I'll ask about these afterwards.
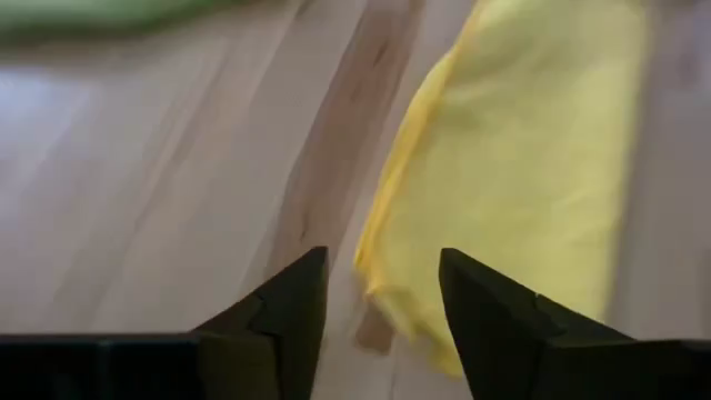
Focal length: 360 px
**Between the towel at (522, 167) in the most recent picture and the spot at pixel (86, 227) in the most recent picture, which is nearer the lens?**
spot at pixel (86, 227) in the most recent picture

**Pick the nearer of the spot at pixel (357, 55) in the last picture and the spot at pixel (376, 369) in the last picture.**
spot at pixel (376, 369) in the last picture

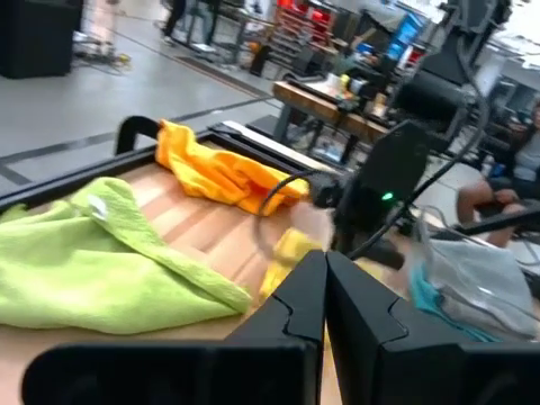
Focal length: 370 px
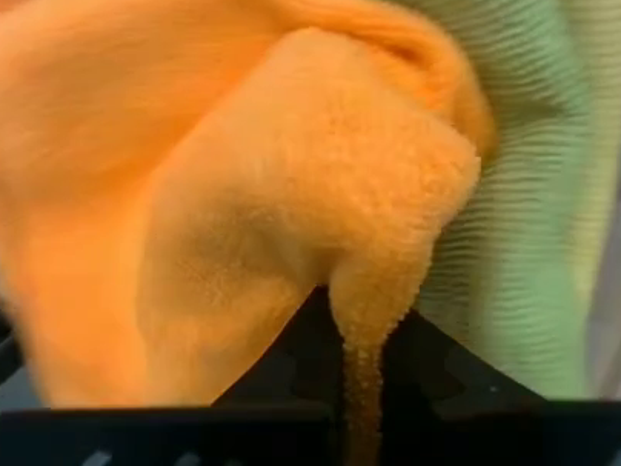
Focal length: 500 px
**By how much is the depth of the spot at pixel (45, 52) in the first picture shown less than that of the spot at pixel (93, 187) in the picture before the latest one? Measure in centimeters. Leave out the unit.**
19.6

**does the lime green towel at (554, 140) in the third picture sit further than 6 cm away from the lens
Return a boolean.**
true

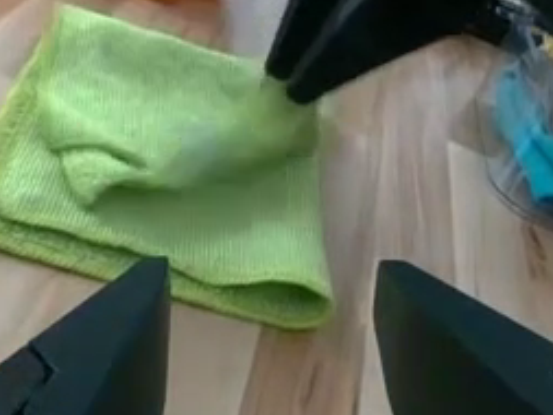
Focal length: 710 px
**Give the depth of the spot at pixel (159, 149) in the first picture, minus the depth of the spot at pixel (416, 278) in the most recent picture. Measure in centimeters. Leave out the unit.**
12.1

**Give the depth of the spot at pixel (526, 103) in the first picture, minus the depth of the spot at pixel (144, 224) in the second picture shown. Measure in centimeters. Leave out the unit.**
-16.1

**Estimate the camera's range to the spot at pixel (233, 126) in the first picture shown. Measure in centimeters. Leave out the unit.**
22.7

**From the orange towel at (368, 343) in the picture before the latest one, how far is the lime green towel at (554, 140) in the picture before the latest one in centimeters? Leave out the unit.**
6.7

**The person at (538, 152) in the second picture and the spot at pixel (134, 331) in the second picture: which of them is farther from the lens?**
person at (538, 152) in the second picture

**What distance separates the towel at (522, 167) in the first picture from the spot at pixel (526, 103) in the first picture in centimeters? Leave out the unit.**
5.0

